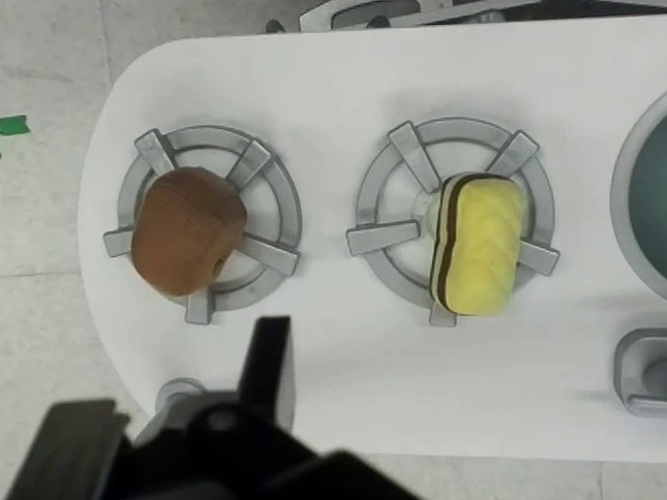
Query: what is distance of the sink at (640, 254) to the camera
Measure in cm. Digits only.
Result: 49.1
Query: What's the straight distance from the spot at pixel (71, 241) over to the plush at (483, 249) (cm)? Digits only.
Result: 78.0
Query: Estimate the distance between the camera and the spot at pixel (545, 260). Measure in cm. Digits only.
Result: 48.7
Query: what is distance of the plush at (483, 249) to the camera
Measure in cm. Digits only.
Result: 43.8
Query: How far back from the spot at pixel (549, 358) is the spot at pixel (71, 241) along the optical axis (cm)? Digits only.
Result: 55.4
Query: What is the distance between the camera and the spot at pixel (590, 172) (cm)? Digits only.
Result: 49.0
